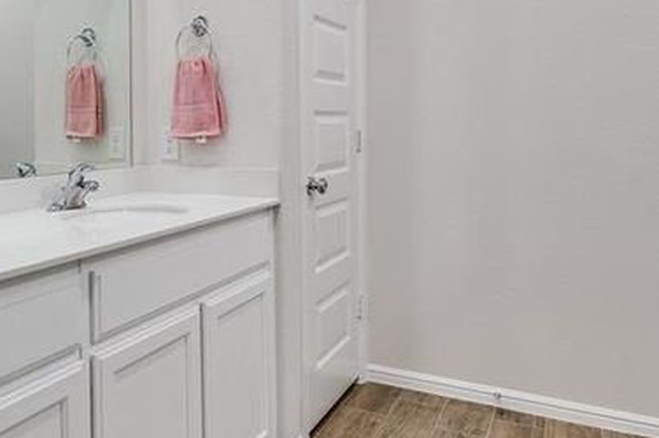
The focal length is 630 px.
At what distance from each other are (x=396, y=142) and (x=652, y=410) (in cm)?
131

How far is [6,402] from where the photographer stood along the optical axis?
1.07 meters

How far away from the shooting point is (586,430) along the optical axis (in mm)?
2674

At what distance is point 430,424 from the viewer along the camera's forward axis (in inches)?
103

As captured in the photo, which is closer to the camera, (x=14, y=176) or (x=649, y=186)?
(x=14, y=176)

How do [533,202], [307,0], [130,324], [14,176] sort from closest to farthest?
[130,324]
[14,176]
[307,0]
[533,202]

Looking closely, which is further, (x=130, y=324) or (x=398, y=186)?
(x=398, y=186)

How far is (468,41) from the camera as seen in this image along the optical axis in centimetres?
263

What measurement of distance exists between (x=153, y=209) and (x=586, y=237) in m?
1.63

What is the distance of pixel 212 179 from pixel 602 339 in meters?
1.57

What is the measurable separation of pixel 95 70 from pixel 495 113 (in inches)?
61.8

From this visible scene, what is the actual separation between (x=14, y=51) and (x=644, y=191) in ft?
7.31

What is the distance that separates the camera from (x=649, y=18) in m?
2.44

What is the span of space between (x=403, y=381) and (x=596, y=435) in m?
0.70

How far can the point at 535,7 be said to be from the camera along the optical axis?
8.34 ft

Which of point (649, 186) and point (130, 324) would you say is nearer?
point (130, 324)

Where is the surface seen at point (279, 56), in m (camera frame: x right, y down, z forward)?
(-0.18, -0.54, 2.03)

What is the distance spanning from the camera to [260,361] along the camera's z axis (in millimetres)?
2023

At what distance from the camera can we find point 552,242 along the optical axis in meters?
2.66

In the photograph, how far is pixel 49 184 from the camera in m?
1.85

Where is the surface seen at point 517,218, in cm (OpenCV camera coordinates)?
(70, -3, 269)

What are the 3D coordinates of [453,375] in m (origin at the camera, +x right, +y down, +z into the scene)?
(0.46, 0.61, 2.86)

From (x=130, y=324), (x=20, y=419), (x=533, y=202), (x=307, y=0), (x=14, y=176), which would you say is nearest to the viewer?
(x=20, y=419)
